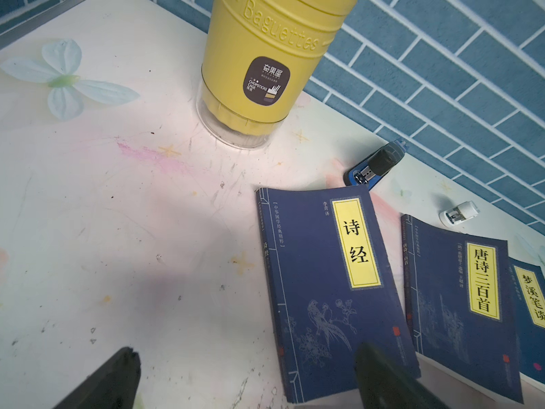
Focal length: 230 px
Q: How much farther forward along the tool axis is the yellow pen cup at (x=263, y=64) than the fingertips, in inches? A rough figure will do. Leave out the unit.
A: 7
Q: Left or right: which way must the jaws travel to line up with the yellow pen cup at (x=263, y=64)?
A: right
